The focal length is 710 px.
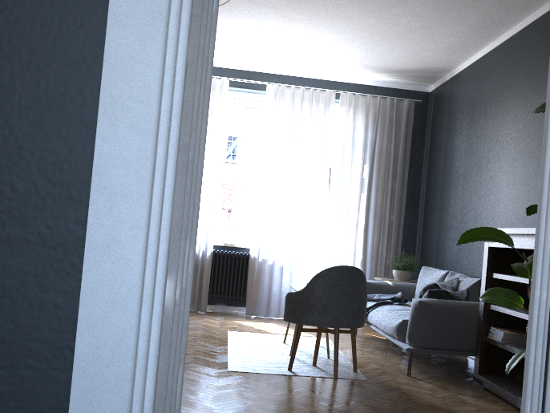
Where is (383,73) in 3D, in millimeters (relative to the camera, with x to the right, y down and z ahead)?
(1285, -1572, 8366)

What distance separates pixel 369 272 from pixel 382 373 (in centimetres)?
324

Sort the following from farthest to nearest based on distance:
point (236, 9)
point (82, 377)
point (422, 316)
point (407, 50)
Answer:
point (407, 50)
point (236, 9)
point (422, 316)
point (82, 377)

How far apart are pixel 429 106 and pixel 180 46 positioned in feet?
26.8

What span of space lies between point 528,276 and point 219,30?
502 centimetres

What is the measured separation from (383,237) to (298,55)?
94.2 inches

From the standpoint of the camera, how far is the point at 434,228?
8111 mm

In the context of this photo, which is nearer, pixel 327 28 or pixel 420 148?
pixel 327 28

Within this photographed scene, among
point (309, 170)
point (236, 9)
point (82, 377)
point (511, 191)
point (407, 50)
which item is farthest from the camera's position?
point (309, 170)

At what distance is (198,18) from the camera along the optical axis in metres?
1.91

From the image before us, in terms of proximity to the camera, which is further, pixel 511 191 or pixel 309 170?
pixel 309 170

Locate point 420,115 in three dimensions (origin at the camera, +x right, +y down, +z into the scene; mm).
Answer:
(1826, -1137, 8844)

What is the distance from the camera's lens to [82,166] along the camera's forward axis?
38.7 inches

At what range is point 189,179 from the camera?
191 centimetres

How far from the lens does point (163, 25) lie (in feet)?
3.17

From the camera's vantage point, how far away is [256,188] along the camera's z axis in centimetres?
852

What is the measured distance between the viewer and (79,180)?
0.98 meters

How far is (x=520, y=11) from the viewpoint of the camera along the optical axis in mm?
5783

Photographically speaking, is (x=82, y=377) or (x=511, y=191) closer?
(x=82, y=377)

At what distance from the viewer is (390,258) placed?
8.60 metres

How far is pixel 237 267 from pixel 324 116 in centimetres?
210

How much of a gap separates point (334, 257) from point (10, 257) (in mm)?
7610

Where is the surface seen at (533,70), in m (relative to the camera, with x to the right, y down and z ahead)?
(2.12, -1.11, 5.72)
